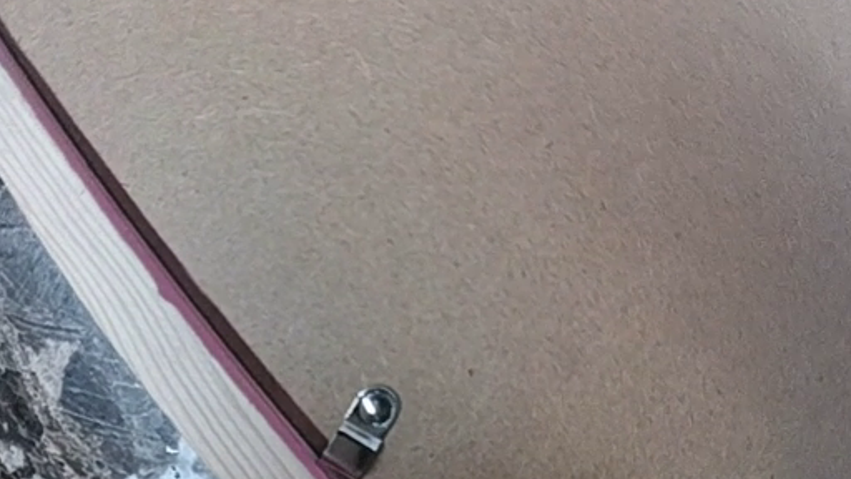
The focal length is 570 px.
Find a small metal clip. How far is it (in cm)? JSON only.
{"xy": [356, 446], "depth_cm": 9.8}
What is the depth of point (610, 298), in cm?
9.1
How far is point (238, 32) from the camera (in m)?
0.10
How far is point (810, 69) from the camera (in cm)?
8.3
